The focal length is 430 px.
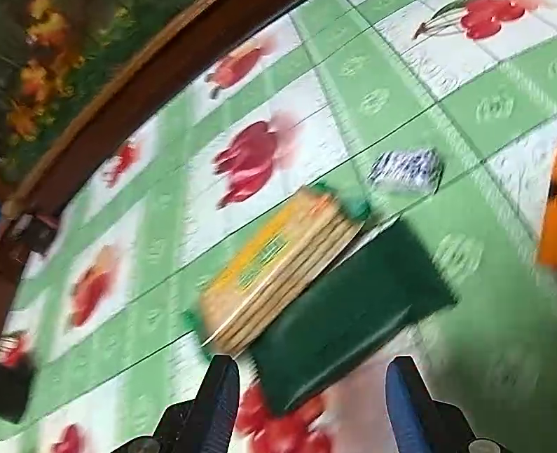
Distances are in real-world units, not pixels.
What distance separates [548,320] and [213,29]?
1.11m

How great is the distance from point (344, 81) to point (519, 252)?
0.20m

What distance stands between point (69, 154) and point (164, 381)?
1.18m

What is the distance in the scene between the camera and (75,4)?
3.240 ft

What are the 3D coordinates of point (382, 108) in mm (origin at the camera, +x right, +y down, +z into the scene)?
(64, -74, 256)

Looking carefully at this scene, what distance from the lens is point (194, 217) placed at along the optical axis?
0.33 m

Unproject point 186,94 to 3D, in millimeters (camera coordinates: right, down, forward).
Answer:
(-113, -161, 499)

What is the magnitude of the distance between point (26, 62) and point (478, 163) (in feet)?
4.25

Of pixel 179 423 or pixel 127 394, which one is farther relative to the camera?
pixel 127 394

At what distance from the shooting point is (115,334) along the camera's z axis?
31.1 centimetres

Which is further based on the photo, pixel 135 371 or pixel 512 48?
pixel 135 371

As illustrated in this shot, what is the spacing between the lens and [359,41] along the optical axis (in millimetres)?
322

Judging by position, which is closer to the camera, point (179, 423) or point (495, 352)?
point (179, 423)

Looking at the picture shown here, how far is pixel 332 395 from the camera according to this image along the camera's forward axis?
0.552ft

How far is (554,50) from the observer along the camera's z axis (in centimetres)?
19.1

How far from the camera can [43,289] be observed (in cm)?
49.4

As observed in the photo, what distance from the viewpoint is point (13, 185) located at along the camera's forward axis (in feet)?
4.25

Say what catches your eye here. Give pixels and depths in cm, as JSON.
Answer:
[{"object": "dark green packet", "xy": [352, 321], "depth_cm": 17.5}, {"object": "small blue-and-white wrapped snack", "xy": [404, 172], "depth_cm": 19.5}]
